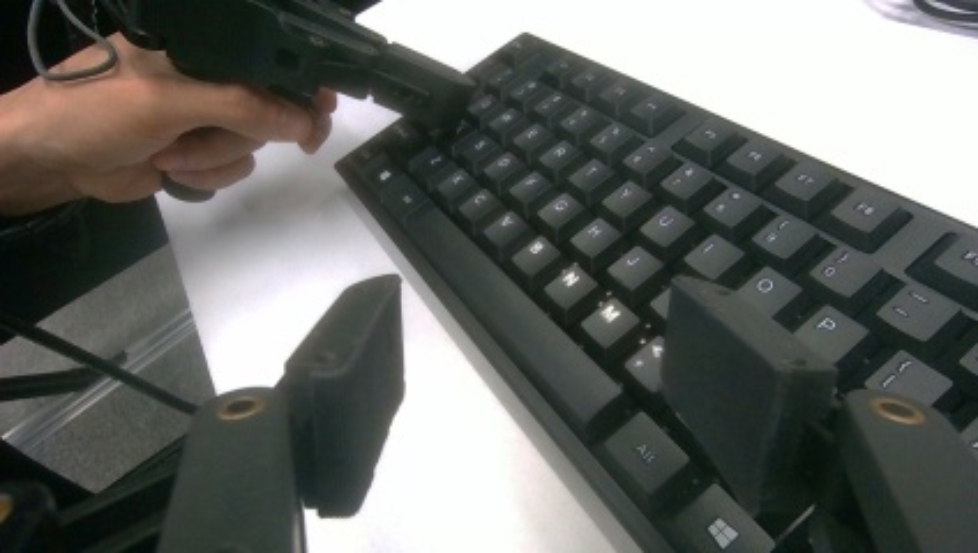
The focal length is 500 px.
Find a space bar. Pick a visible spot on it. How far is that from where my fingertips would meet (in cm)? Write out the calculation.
Where the fingertips would meet: at (527, 305), depth ≈ 11.2 cm
Space bar: at (582, 392), depth ≈ 14.3 cm
Ahead = object depth - fingertip depth = 14.3 - 11.2 = 3.1 cm
Right of the fingertips ≈ 1.8 cm
Down from the fingertips ≈ 2.7 cm
Distance = √(ahead² + right² + down²) = √(3.1² + 1.8² + 2.7²) = 4.5 cm
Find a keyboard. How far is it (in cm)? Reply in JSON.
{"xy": [591, 192], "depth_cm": 18.5}
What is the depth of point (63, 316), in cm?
134.0
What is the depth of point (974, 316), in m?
0.12
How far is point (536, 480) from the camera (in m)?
0.15
